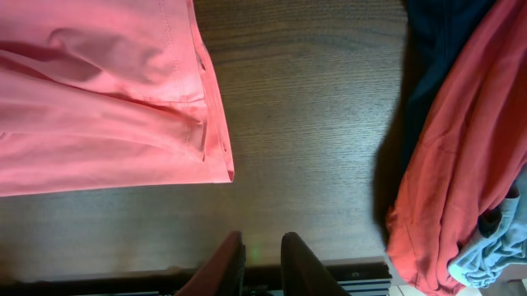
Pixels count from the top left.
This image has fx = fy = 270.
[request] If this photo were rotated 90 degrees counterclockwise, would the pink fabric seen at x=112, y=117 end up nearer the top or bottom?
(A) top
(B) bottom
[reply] (B)
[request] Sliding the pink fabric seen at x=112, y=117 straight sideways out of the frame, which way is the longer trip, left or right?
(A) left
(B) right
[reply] (B)
